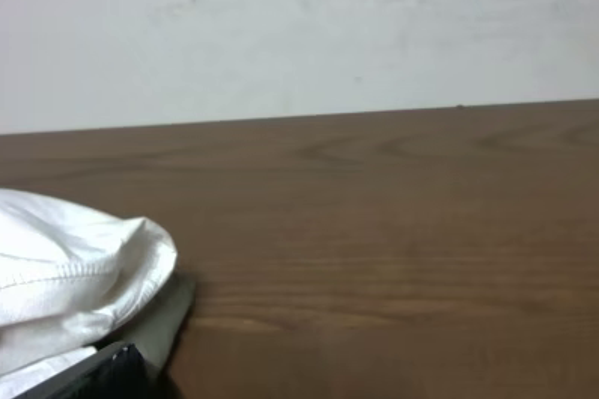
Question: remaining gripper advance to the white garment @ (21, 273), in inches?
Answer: 3.8 inches.

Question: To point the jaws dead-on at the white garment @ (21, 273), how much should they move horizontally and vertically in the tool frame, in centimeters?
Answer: 14.5 centimeters left, then 4.8 centimeters down.

